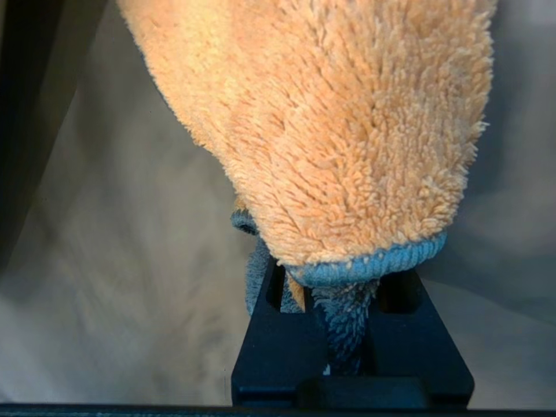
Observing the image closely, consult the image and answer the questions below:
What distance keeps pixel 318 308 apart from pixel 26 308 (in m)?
0.320

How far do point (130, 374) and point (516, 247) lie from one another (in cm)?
29.8

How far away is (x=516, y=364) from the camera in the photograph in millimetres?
112

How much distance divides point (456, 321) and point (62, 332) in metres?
0.311

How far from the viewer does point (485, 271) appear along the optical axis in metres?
0.100

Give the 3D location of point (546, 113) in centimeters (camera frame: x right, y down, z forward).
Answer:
(5.5, -1.9, 7.3)

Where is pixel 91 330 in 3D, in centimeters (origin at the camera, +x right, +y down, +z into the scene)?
(-13.6, 8.9, 28.0)

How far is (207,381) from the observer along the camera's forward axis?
23.9 centimetres

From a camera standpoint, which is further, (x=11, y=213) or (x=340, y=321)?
(x=11, y=213)

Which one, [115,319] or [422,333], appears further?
[115,319]

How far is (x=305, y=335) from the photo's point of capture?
0.254 ft

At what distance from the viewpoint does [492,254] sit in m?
0.096

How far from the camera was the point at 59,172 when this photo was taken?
17.7 cm

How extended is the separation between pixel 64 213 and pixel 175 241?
7.2 centimetres

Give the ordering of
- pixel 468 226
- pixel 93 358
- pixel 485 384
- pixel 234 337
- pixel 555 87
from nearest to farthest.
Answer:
pixel 555 87 < pixel 468 226 < pixel 485 384 < pixel 234 337 < pixel 93 358

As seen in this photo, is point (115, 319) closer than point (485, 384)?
No

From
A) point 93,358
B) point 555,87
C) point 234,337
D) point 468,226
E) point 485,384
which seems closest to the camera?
point 555,87

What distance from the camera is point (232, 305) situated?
0.175 m

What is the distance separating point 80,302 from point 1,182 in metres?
0.093

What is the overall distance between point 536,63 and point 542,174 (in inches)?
0.96

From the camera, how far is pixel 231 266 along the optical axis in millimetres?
157

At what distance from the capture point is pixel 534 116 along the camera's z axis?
0.074 metres

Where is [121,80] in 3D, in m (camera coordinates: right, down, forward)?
(-0.056, -0.046, 0.137)
